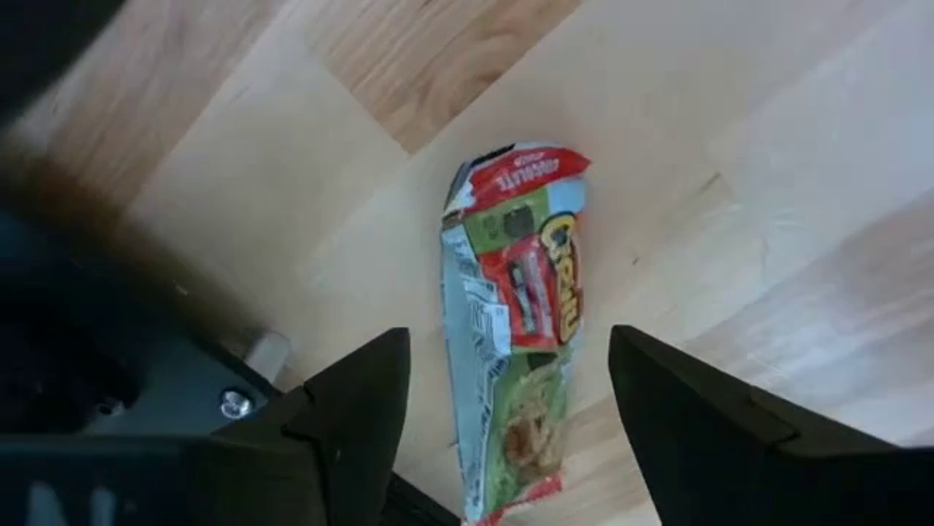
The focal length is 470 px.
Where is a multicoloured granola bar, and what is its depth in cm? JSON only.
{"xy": [514, 325], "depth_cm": 11.8}
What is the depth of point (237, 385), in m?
0.135
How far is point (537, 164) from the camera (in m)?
0.104
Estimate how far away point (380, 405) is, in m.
0.082
